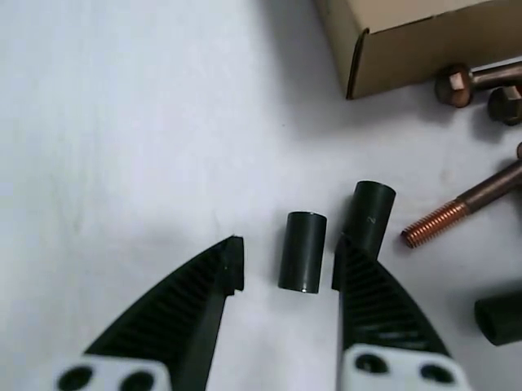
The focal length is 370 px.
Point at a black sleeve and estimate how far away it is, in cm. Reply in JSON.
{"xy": [302, 252], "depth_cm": 15.6}
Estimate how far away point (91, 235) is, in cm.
18.3
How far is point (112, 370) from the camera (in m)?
0.072
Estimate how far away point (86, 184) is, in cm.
19.0
